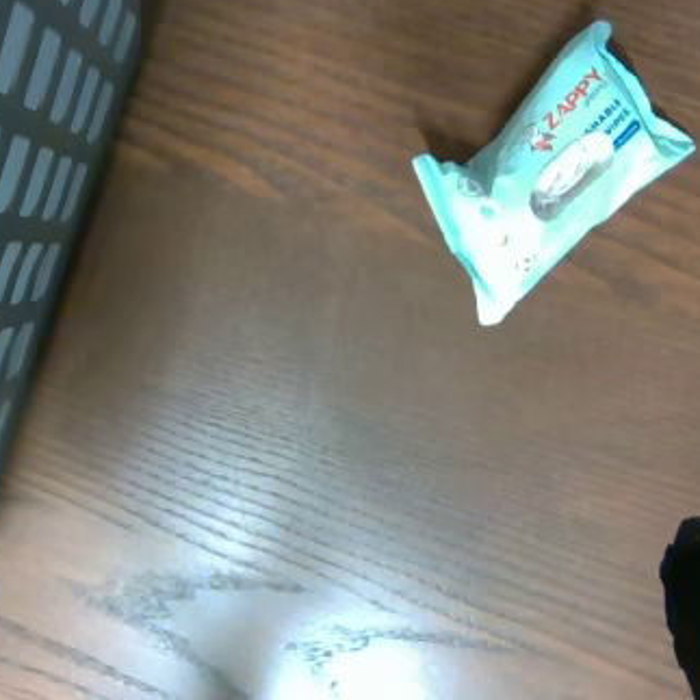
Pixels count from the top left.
Input: If the hand keeps moving straight where it points, how far until the fingertips are level with the packet at (586, 146)?
(A) 12.7 inches
(B) 18.1 inches
(C) 25.6 inches
(D) 9.0 inches
Output: D
Input: I'm aiming for the packet at (586, 146): left or right from here?
(A) right
(B) left
Output: A
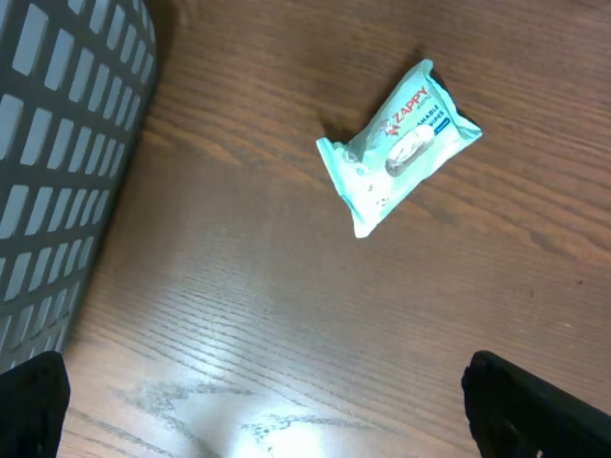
Input: If the hand keeps moving straight where it points, how far until the fingertips are level with the grey basket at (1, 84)?
(A) 2.2 inches
(B) 3.7 inches
Output: B
Input: I'm aiming for the grey basket: left or right from here?
(A) left
(B) right
Output: A
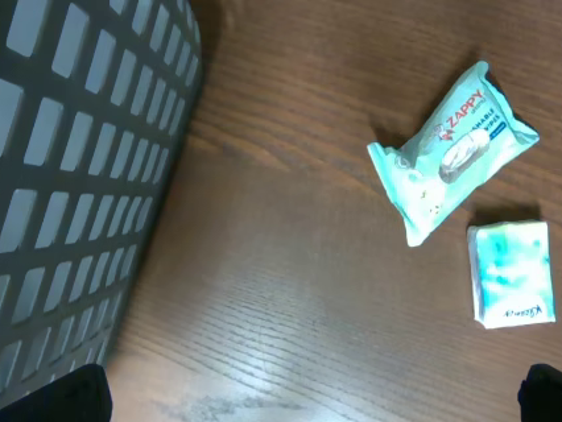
Input: If the hand keeps moving straight where it points, how far until the fingertips are level with the packet at (472, 137)?
(A) 5.3 inches
(B) 25.2 inches
(C) 9.0 inches
(D) 15.0 inches
Output: C
Input: I'm aiming for the grey basket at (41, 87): left or right from here?
(A) left
(B) right
Output: A
